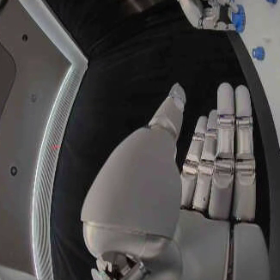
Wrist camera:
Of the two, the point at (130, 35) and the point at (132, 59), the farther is the point at (130, 35).
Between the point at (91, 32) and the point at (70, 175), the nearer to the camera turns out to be the point at (70, 175).
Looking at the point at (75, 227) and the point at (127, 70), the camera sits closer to the point at (75, 227).
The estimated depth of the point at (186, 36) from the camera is 90.8 centimetres.
